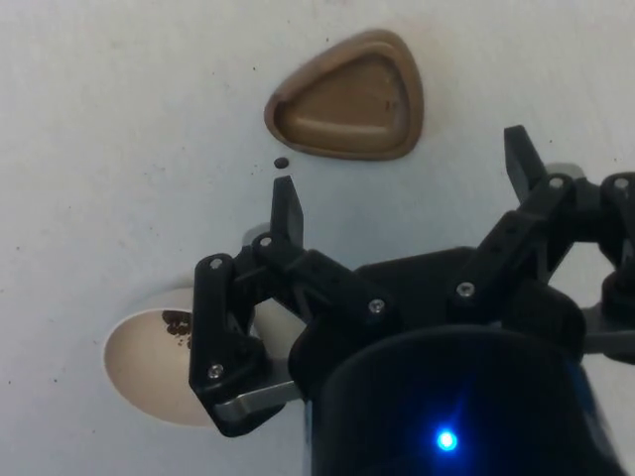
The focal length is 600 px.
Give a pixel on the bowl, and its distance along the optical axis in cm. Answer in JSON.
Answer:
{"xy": [347, 99], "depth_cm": 37.0}

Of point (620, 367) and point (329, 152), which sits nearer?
point (329, 152)

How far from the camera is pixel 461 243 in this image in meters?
0.423

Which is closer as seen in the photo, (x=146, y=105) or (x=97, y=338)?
(x=146, y=105)

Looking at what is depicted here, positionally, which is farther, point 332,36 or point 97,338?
point 97,338

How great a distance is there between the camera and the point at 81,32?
367 millimetres

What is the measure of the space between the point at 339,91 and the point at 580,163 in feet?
0.520

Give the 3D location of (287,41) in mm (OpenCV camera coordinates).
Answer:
(-19, -123, 358)

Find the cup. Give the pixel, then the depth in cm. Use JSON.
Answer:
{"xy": [150, 368], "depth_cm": 47.9}

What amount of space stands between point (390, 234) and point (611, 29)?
181mm

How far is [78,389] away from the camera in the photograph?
1.775 ft

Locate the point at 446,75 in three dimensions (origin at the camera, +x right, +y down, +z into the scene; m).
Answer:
(0.076, -0.103, 0.361)

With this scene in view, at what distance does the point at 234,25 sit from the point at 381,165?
0.125 meters

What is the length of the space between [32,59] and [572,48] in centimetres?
32.5

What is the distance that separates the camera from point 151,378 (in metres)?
0.478

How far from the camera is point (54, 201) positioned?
43.6 centimetres

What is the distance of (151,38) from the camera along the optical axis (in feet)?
1.198

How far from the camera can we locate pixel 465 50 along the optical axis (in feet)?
1.155

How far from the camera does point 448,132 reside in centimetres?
38.0
